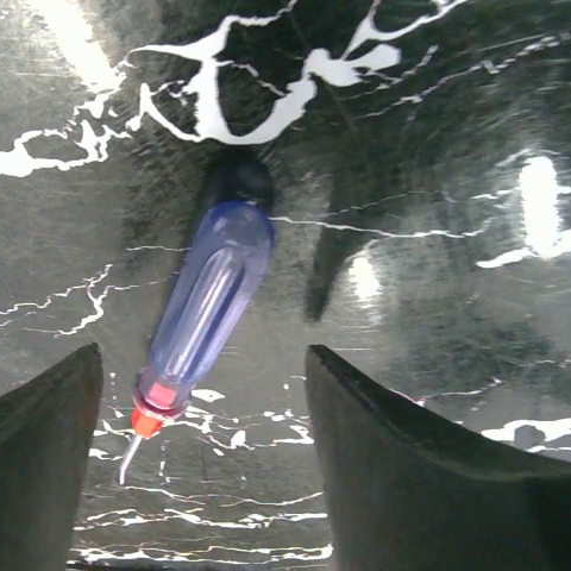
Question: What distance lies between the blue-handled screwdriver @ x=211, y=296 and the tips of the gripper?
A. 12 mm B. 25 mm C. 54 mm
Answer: B

